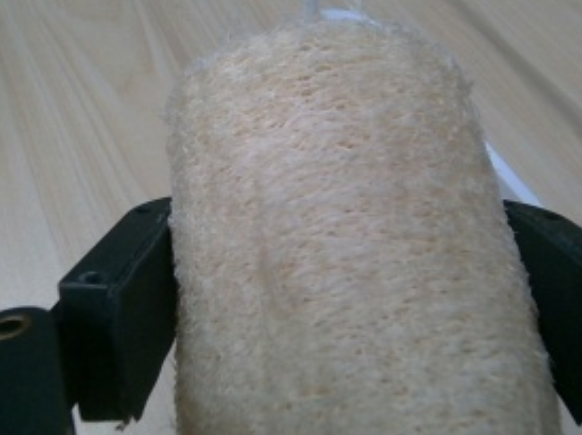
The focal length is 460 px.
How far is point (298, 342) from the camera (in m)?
0.063
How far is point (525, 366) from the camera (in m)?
0.066
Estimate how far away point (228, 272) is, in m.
0.071
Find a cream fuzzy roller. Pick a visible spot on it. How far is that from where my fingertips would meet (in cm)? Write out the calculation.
Where the fingertips would meet: pixel (331, 219), depth: about 11.2 cm
Cream fuzzy roller: pixel (360, 342), depth: about 6.1 cm
Forward = object depth - fingertip depth = 6.1 - 11.2 = -5.1 cm
Right of the fingertips: about 0.0 cm
Down from the fingertips: about 1.3 cm
Distance = sqrt(forward^2 + right^2 + down^2) = sqrt((-5.1)^2 + 0.0^2 + 1.3^2) = 5.3 cm
